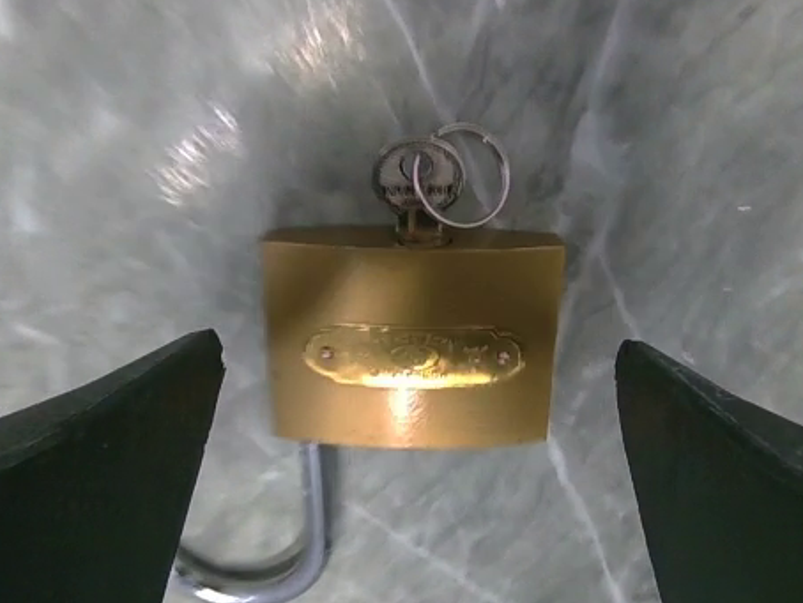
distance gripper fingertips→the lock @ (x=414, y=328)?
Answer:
about 0.6 centimeters
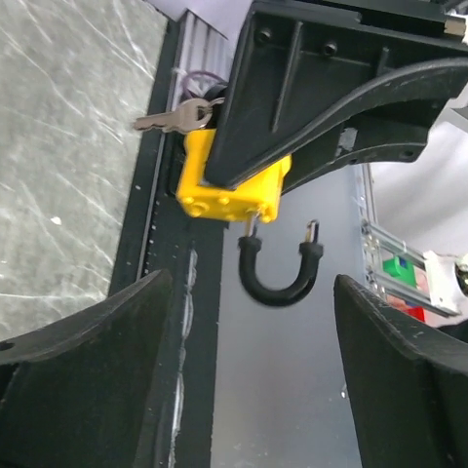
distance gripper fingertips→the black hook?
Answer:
about 1.2 centimeters
